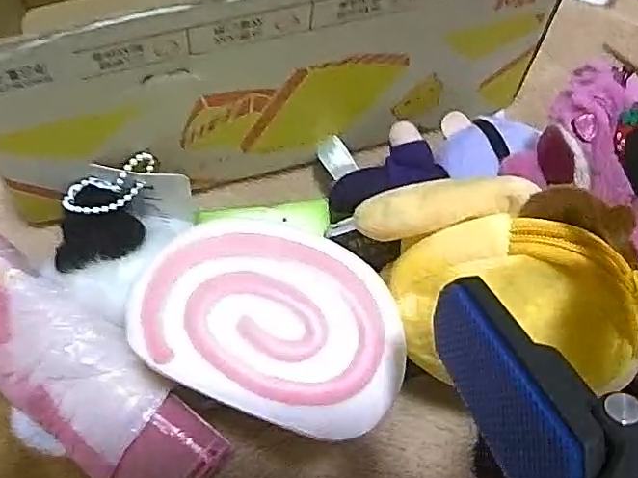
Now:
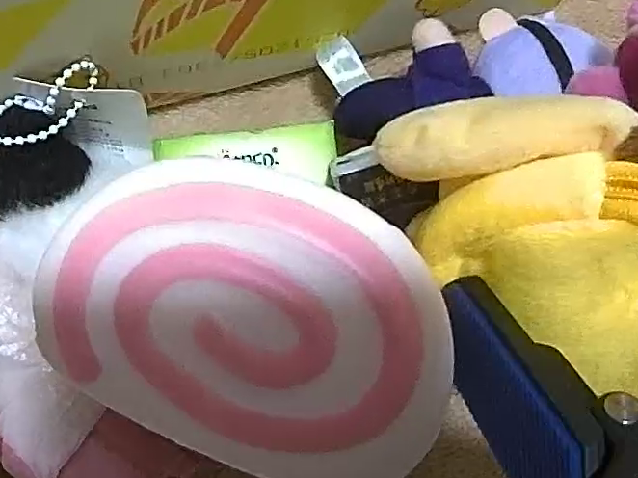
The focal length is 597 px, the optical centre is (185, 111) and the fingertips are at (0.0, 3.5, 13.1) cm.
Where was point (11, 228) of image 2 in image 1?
[87, 274]
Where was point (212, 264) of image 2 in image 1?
[251, 285]
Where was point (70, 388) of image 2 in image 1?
[139, 384]
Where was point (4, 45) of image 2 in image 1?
[89, 139]
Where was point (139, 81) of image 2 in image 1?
[182, 170]
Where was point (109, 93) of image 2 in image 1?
[164, 177]
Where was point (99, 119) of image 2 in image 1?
[153, 197]
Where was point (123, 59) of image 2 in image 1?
[173, 152]
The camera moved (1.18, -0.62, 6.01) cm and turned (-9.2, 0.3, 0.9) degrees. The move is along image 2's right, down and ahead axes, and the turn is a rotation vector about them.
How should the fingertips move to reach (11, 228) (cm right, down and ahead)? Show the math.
Match in image 1: (87, 274)
Lens distortion: small
With the camera's turn undone = (87, 274) rotated by (9.2, -0.3, -0.9) degrees = (89, 176)
Disparity in x = 89 − 11 = 78 px
Pixels from centre = 89 − 185 = -96 px
Depth = (focal length × move right − pixels from centre × move ahead) ÷ disparity = (597 × 1.18 − (-96) × 6.01) ÷ 78 = (704.46 − (-576.96)) ÷ 78 = 1281.42 ÷ 78 = 16.4 cm
Right of the camera ≈ -5.0 cm
Down from the camera ≈ 3.4 cm
Offset = (right, down, depth) − fingertips = (-5.0, 3.4, 16.4) − (0.0, 3.5, 13.1) = (-5.0, -0.1, 3.3) cm
Between the fingers? no
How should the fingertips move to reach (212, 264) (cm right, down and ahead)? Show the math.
Match in image 1: (251, 285)
Lens distortion: small
With the camera's turn undone = (251, 285) rotated by (9.2, -0.3, -0.9) degrees = (248, 184)
Disparity in y = 184 − 264 = -80 px
Pixels from centre = 184 − 111 = 73 px
Depth = (focal length × move down − pixels from centre × move ahead) ÷ disparity = (597 × (-0.62) − 73 × 6.01) ÷ (-80) = (-370.14 − 438.73) ÷ (-80) = -808.87 ÷ (-80) = 10.1 cm
Right of the camera = (x − centre x) × depth ÷ focal length = (212 − 185) × 10.1 ÷ 597 = 0.5 cm
Down from the camera = (y − centre y) × depth ÷ focal length = (264 − 111) × 10.1 ÷ 597 = 2.6 cm
Offset = (right, down, depth) − fingertips = (0.5, 2.6, 10.1) − (0.0, 3.5, 13.1) = (0.5, -0.9, -3.0) cm
Between the fingers? maybe
